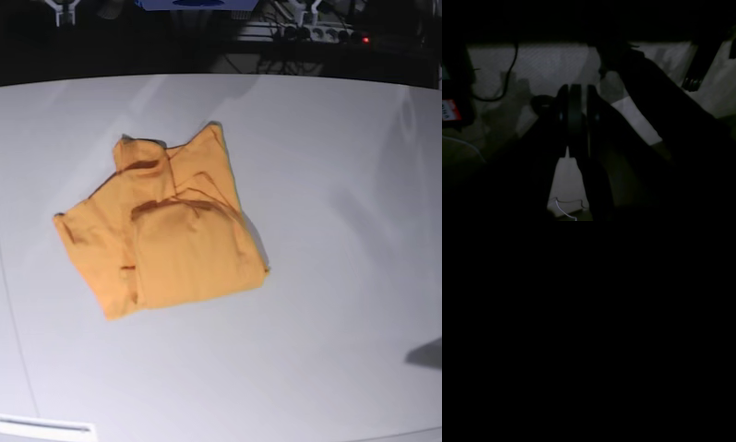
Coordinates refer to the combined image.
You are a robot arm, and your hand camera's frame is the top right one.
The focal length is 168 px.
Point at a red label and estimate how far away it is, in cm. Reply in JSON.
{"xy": [447, 110], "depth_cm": 38.1}
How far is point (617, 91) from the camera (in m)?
0.540
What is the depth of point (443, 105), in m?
0.371
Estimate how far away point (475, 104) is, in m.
0.423
